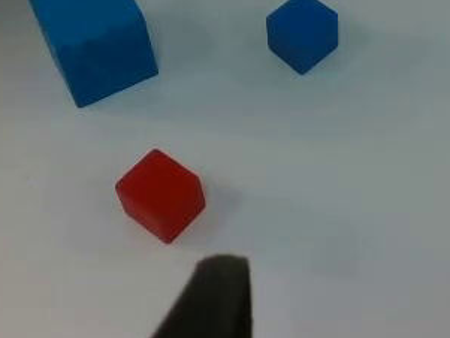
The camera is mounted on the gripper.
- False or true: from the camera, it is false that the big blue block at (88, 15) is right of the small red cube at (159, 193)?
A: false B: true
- B
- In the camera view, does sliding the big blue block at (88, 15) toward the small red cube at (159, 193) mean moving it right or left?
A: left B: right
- B
